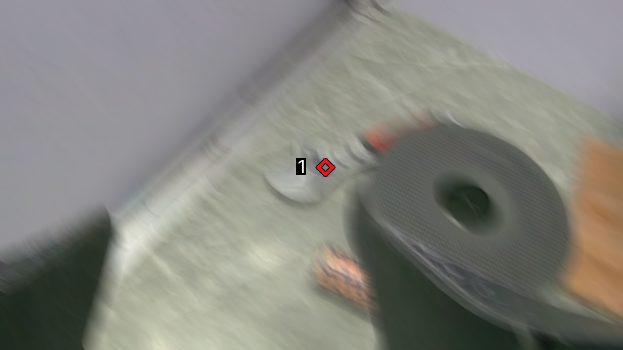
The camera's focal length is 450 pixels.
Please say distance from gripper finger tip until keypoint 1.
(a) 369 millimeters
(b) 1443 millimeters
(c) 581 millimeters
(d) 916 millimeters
a
